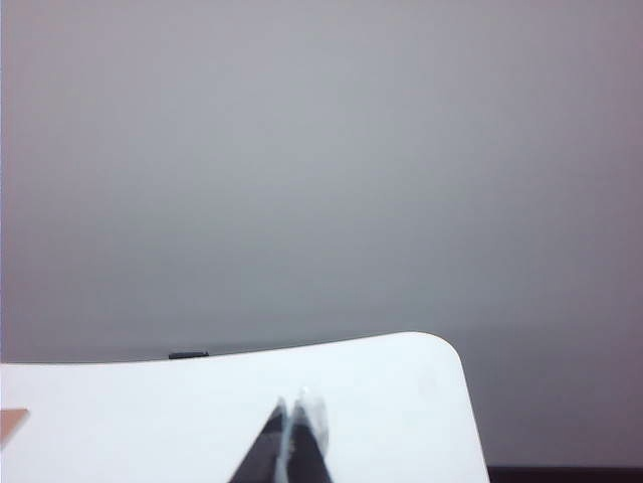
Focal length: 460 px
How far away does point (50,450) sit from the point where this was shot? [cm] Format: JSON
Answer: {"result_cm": 42.6}
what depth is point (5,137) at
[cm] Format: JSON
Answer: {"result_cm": 80.1}
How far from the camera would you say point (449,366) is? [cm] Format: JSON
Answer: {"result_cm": 45.4}
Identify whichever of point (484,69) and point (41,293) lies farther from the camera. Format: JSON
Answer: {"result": "point (41,293)"}
